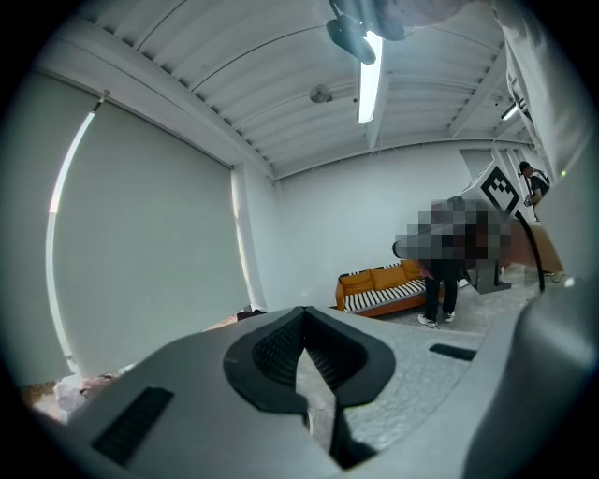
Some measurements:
- z offset the point at (408, 174) from the point at (217, 296): 3.3 feet
- the point at (265, 199) camera depth: 7.9 feet
- depth to the point at (302, 286): 8.8 feet
- the point at (282, 234) distance from viewpoint: 9.1 feet
- depth to the point at (278, 172): 9.3 feet
- measured distance the point at (408, 174) to the point at (282, 234): 9.3 feet
- the point at (351, 115) z-depth: 5.6 feet
